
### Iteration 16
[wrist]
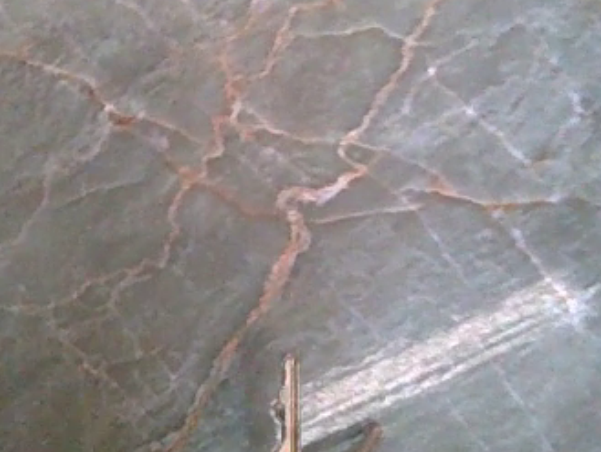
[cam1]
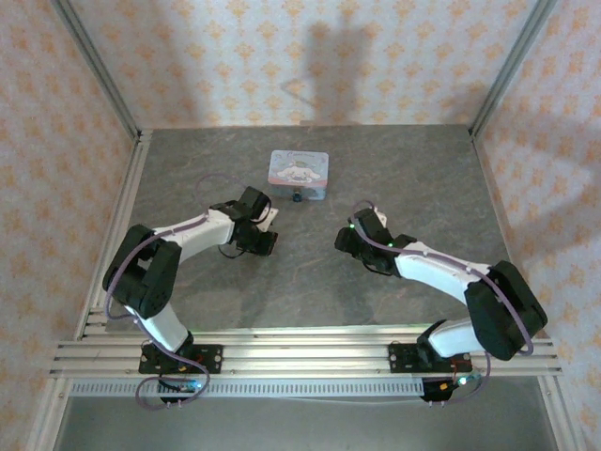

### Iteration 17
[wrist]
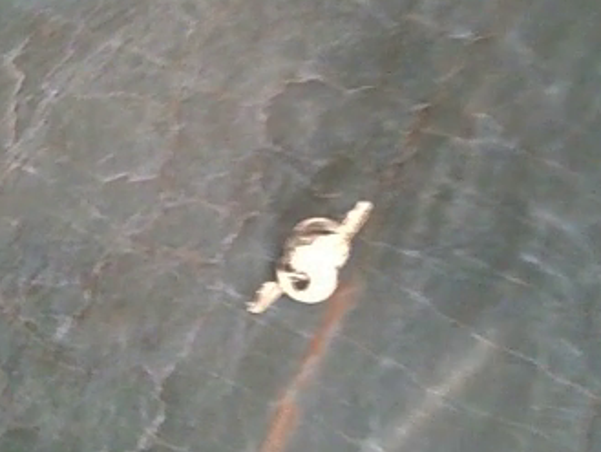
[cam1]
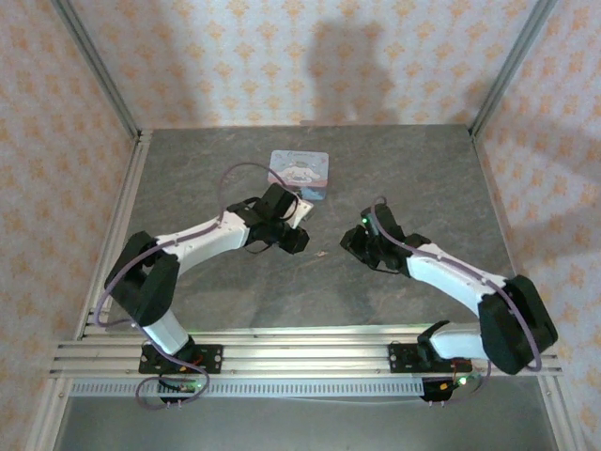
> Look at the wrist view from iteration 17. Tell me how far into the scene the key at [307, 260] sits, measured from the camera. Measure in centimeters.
17.8
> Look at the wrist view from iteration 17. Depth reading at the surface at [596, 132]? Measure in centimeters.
21.4
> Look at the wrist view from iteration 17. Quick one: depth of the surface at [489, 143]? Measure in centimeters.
20.1
